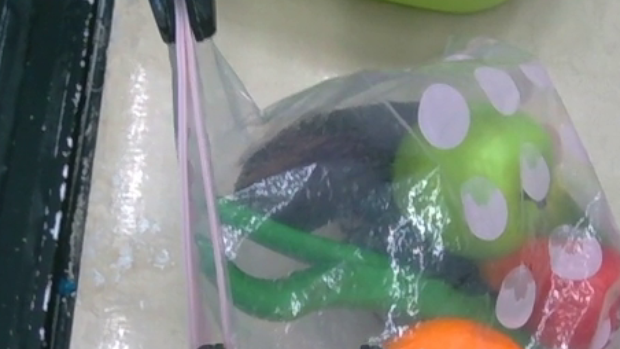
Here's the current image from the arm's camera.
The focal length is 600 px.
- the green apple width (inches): 1.9
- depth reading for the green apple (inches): 9.3
